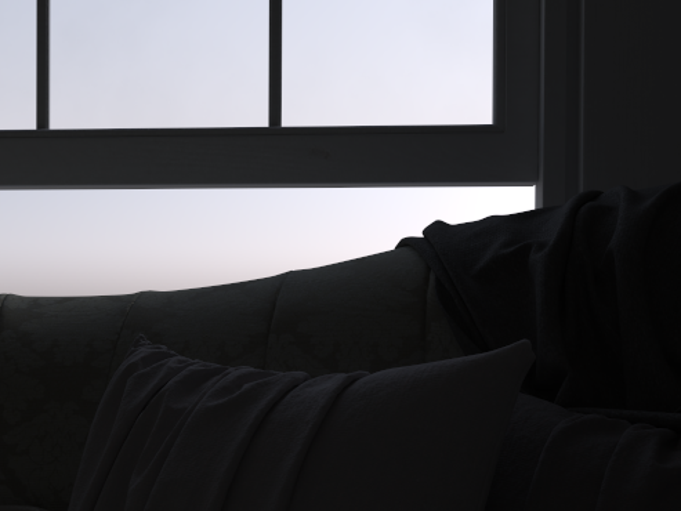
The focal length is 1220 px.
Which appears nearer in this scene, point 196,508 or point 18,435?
point 196,508

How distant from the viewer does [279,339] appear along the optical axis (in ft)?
5.20

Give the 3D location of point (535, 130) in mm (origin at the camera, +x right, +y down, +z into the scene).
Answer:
(340, -216, 2210)

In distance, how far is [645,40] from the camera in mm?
2136

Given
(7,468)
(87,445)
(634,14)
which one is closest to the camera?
(87,445)

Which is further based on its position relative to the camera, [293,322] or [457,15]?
[457,15]

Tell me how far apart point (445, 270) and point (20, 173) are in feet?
3.19

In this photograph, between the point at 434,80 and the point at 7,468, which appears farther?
the point at 434,80

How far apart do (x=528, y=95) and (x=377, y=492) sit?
1.21 meters

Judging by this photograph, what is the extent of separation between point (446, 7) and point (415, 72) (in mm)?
128

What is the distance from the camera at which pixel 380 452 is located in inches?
46.2

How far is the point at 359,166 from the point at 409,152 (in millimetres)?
91

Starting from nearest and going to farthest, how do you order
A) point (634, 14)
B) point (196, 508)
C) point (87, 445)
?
point (196, 508) < point (87, 445) < point (634, 14)

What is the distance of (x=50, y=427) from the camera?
60.9 inches

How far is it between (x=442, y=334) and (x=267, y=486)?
16.8 inches

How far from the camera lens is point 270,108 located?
2.24 metres

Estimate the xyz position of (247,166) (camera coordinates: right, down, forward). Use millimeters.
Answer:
(-167, -158, 2217)

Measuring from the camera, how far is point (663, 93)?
2.13 meters

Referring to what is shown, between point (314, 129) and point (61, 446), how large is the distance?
2.91 feet

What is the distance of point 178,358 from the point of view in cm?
143

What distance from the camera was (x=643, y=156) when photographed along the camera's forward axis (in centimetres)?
212

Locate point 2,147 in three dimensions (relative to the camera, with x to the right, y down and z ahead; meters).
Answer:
(-0.62, -0.20, 2.23)

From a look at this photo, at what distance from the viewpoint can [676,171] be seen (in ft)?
6.93
